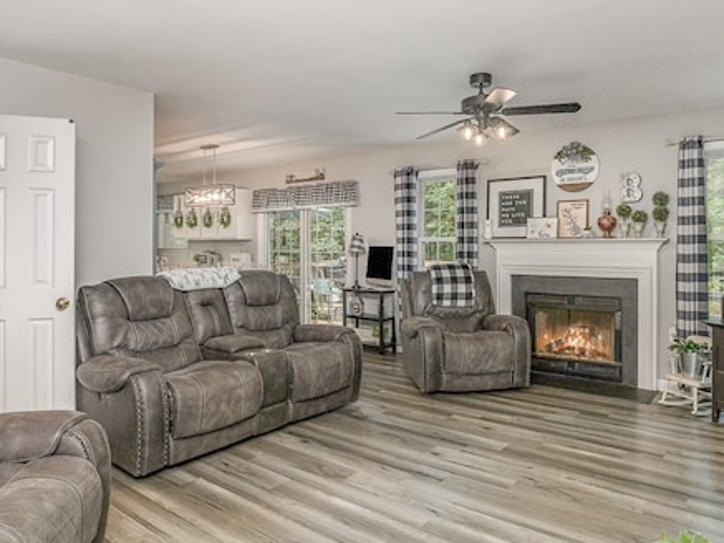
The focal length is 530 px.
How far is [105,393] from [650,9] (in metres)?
3.52

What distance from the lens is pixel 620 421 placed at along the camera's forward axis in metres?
3.82

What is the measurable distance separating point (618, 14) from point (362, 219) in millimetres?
4381

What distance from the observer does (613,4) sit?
2454 millimetres

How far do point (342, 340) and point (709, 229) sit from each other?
3251 mm

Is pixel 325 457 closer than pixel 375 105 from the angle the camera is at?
Yes

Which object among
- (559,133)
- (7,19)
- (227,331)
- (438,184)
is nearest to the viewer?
(7,19)

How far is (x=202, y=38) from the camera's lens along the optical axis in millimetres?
2977

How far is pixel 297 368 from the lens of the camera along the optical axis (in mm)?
3736

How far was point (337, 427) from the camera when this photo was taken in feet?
12.3

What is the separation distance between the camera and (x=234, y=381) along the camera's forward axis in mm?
3273

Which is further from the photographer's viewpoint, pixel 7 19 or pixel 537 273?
pixel 537 273

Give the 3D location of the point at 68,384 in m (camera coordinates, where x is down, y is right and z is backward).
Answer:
(0.71, -1.84, -3.44)

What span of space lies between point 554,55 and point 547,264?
246cm

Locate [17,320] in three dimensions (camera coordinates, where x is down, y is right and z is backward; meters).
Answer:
(0.29, -2.06, -3.27)

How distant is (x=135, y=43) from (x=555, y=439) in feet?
11.7

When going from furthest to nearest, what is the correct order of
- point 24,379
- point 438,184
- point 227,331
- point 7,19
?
point 438,184, point 227,331, point 24,379, point 7,19

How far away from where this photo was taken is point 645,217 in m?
4.62

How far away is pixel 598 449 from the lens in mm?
3283

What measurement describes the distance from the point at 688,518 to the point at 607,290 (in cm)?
277

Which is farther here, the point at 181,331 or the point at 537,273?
the point at 537,273

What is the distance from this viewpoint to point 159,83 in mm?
3814

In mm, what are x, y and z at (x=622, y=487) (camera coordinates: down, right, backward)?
(1119, 1353, -2749)
